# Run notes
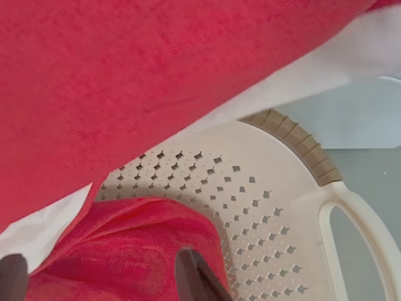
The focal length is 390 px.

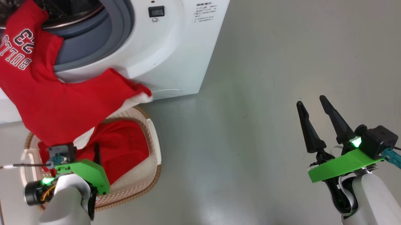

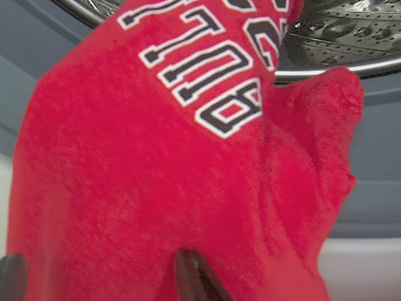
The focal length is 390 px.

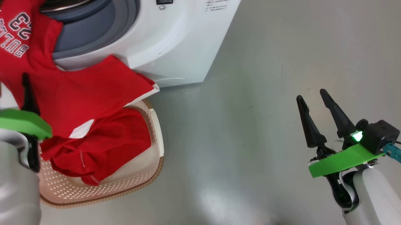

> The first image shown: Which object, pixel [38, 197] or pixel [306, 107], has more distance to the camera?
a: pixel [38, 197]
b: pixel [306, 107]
b
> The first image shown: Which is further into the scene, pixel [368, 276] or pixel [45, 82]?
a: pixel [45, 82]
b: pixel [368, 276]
b
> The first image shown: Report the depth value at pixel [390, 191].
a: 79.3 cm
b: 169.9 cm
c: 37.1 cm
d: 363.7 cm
c
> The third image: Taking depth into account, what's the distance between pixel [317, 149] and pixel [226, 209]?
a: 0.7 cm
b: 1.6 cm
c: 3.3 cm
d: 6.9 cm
c
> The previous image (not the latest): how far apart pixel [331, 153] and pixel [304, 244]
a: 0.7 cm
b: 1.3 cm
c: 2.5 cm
c
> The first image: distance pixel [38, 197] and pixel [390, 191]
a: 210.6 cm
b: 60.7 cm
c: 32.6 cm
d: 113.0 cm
c
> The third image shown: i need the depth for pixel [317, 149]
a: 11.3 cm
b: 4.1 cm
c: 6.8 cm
a
